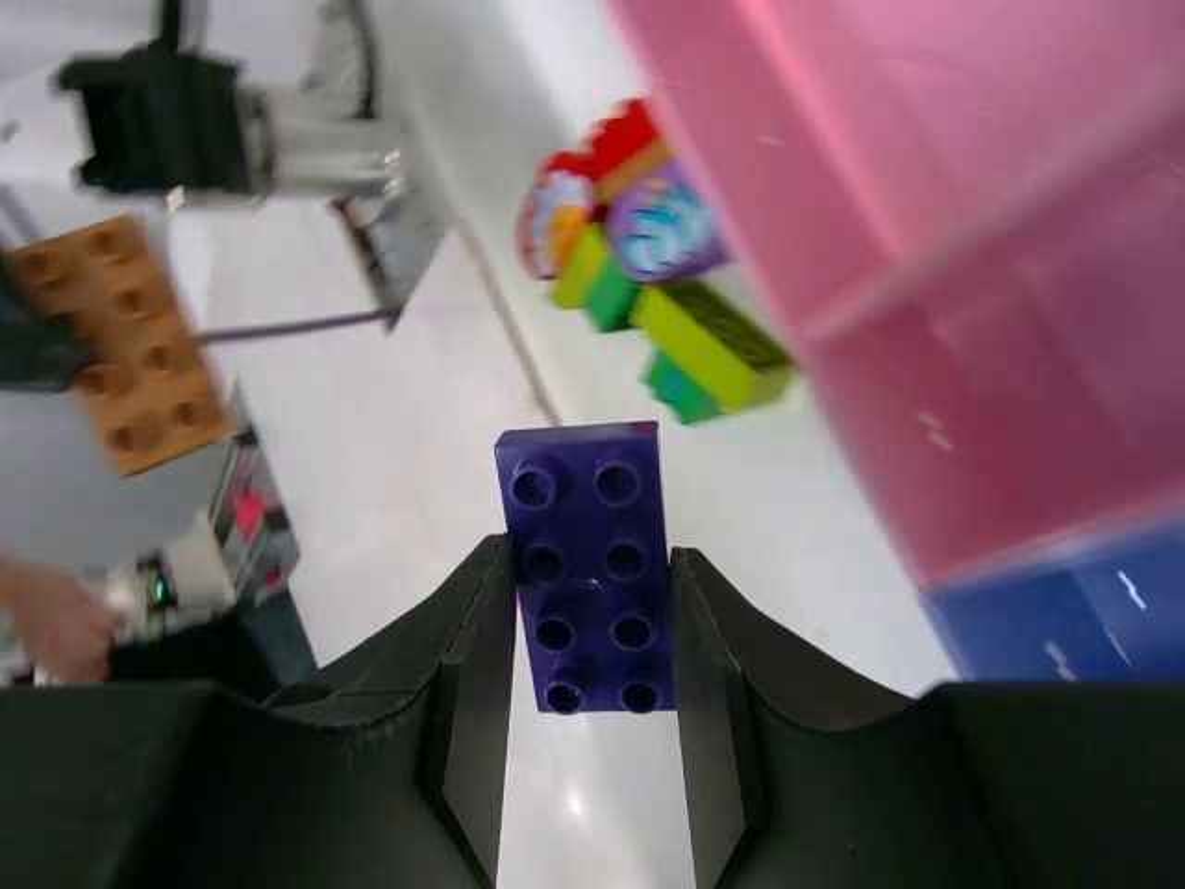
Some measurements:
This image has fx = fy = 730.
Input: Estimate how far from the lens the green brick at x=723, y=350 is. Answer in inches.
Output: 11
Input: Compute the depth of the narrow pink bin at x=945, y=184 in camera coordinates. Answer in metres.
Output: 0.23
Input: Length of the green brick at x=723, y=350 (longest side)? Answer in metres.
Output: 0.07
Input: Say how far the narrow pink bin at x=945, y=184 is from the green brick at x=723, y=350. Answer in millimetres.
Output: 92
